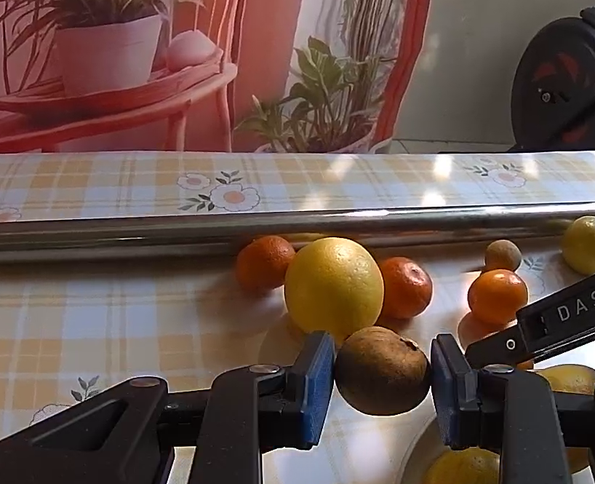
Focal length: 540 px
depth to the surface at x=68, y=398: 0.25 metres.
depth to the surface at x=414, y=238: 0.38 metres.
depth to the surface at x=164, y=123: 0.68 metres.
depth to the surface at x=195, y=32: 0.65 metres.
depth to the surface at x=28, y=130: 0.55 metres.
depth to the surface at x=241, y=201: 0.42 metres.
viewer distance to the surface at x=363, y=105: 1.01 metres.
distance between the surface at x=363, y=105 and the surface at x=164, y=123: 0.45 metres.
